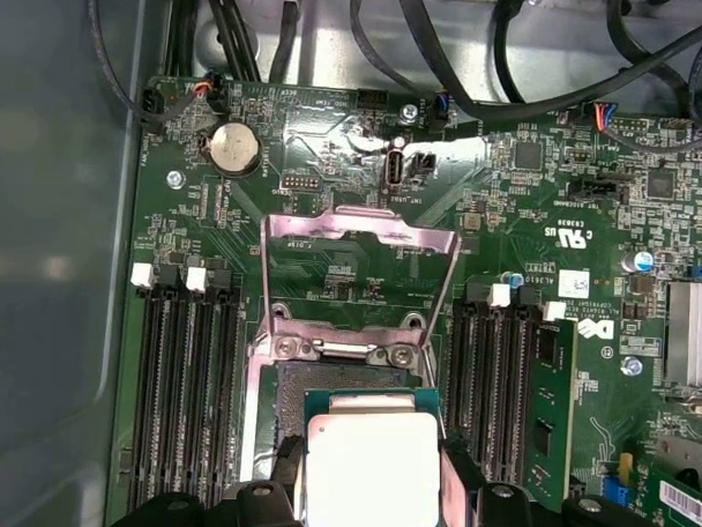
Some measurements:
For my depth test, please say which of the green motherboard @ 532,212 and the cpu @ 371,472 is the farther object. the green motherboard
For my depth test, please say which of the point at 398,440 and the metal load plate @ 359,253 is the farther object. the metal load plate @ 359,253
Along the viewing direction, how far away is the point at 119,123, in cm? 17.7cm
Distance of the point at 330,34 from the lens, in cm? 20.9cm
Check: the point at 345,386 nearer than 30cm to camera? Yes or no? yes
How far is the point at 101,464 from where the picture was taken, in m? 0.179m
